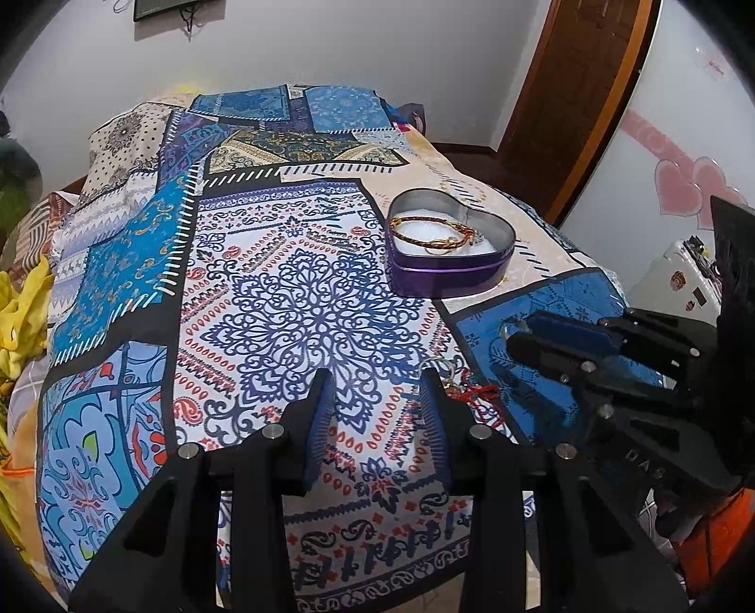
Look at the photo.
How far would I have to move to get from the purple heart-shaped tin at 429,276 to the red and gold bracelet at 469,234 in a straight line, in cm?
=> 5.3 cm
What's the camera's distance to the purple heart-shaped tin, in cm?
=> 18.3 cm
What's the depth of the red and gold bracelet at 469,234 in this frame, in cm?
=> 20.3 cm
